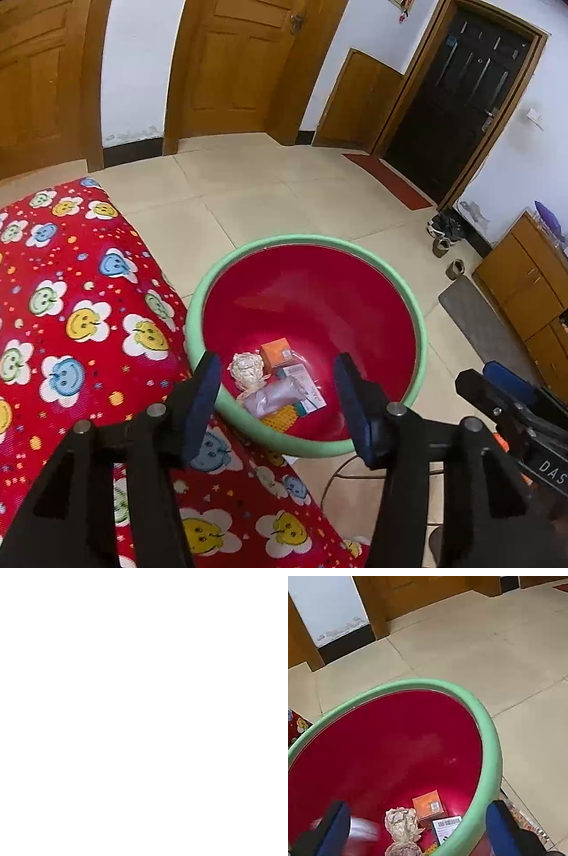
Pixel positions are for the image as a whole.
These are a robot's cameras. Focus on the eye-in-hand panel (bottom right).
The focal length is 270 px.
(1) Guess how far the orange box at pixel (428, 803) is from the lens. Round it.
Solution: I'd say 43 cm.
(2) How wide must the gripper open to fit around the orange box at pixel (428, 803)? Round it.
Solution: About 4 cm.
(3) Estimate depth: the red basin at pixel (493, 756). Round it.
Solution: 21 cm, roughly.
